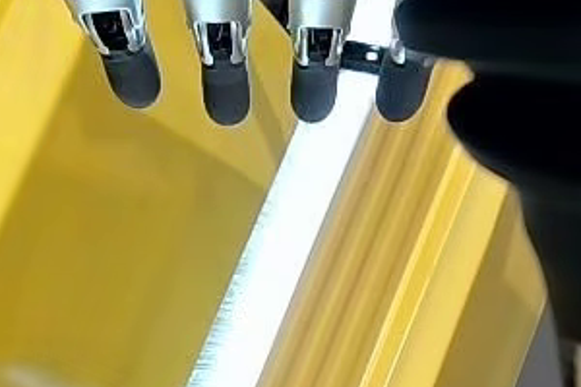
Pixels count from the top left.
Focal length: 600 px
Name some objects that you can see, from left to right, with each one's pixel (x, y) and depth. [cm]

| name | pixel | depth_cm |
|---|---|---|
| black plastic part | [136, 78] | 16.1 |
| black plastic part | [225, 88] | 17.5 |
| black plastic part | [312, 88] | 17.7 |
| black plastic part | [401, 88] | 16.3 |

